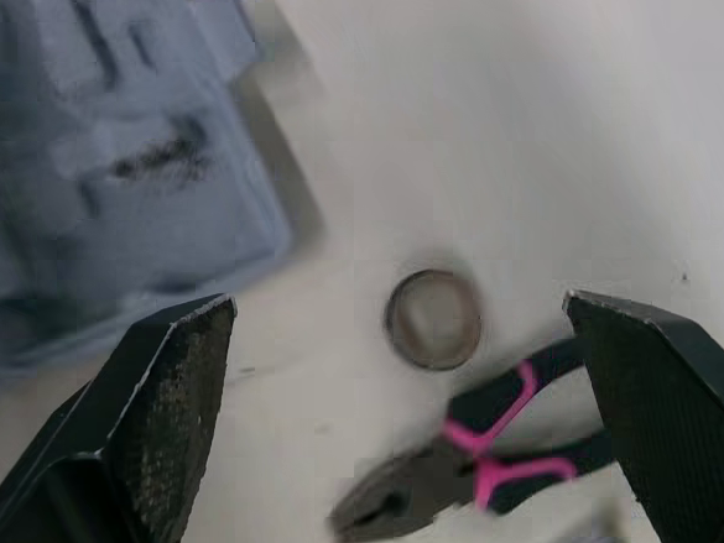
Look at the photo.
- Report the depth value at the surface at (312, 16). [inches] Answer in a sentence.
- The distance between the lens and the surface at (312, 16) is 9.1 in.
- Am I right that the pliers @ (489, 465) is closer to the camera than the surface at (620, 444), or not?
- Nope
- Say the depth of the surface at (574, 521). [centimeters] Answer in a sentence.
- The surface at (574, 521) is at a depth of 20.6 cm.
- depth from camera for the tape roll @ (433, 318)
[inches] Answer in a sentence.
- From the viewpoint of this photo, the tape roll @ (433, 318) is 8.4 in away.
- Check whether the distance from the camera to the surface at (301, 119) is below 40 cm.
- Yep
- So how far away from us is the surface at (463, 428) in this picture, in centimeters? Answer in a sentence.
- The surface at (463, 428) sits 20.0 cm from the camera.
